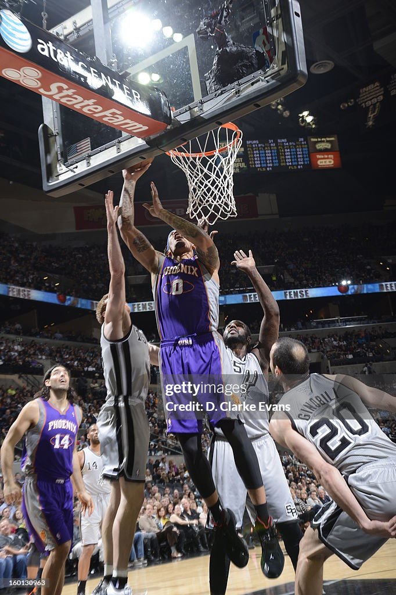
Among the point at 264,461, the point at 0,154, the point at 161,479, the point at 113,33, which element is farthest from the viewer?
the point at 0,154

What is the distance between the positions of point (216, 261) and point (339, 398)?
1555 mm

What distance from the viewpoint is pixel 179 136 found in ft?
11.8

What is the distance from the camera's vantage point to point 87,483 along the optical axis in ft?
21.7

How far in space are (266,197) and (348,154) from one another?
12.4 ft

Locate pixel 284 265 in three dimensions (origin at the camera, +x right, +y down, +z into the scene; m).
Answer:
(3.40, -1.26, 20.52)

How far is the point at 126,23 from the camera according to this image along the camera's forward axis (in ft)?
12.9

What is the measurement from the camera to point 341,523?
3123mm

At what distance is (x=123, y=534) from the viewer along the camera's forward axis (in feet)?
11.8

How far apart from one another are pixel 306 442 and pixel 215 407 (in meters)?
0.92

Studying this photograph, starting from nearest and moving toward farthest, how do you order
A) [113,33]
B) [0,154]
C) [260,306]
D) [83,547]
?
1. [113,33]
2. [83,547]
3. [0,154]
4. [260,306]

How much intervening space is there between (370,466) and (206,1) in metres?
3.42

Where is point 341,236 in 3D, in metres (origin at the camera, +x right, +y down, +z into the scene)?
(5.96, -2.55, 21.78)

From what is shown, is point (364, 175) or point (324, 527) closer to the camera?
point (324, 527)

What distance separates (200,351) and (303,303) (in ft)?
60.0

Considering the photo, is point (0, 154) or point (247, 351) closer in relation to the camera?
point (247, 351)

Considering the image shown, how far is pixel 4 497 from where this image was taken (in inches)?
152

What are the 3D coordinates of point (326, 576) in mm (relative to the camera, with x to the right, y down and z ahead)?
(1316, 2855, 5355)

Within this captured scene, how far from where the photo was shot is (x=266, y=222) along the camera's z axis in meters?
22.6

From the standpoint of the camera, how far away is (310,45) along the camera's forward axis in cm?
1506

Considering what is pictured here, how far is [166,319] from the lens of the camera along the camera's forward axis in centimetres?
438

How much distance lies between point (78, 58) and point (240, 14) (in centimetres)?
125

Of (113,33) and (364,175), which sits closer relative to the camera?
(113,33)
